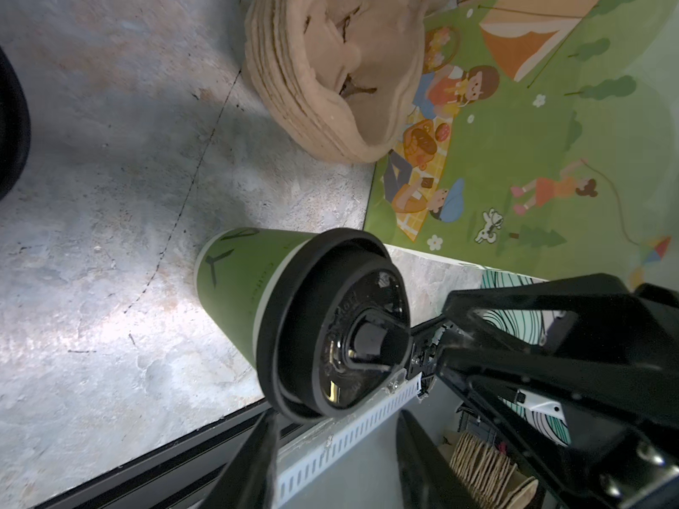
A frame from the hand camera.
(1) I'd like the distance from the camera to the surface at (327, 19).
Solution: 18.5 cm
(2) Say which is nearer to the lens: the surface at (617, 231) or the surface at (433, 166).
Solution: the surface at (617, 231)
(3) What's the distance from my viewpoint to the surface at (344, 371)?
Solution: 11.8 cm
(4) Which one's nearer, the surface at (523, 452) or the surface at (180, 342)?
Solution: the surface at (523, 452)
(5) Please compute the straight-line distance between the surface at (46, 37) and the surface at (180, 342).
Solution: 15.8 cm
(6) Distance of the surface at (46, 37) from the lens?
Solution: 12.5 cm
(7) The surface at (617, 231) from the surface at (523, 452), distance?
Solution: 15.1 cm
